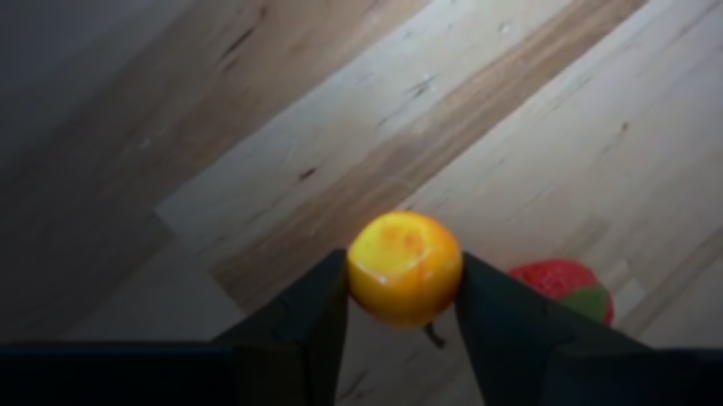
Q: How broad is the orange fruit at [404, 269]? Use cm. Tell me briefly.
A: 2.9 cm
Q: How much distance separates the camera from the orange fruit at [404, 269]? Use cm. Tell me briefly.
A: It's 8.8 cm away.
